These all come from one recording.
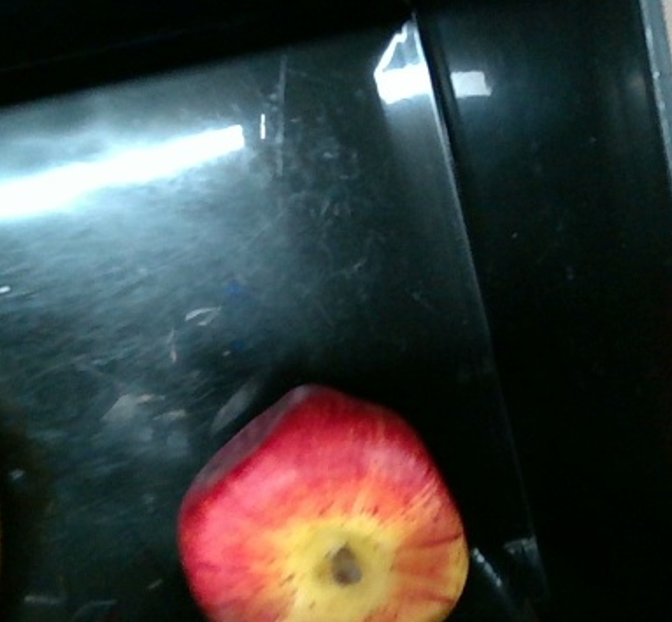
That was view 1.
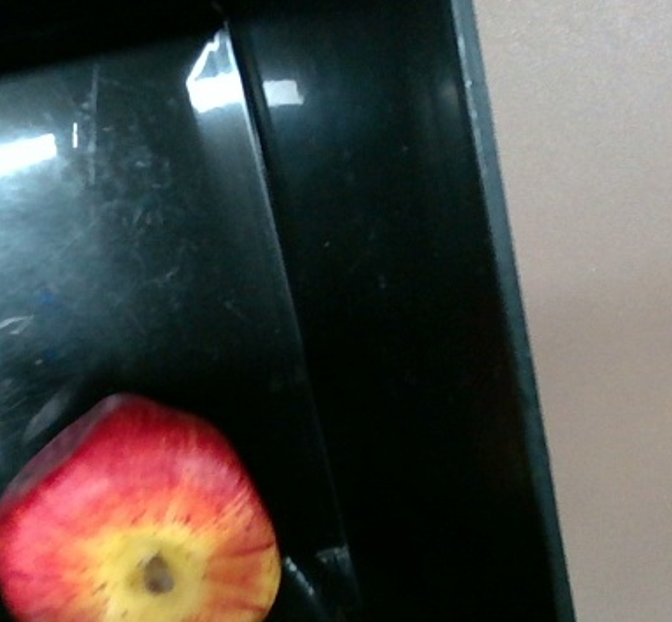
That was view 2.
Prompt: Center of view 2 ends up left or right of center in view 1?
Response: Right.

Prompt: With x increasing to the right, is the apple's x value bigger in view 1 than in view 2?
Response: Yes.

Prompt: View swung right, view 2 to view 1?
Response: No.

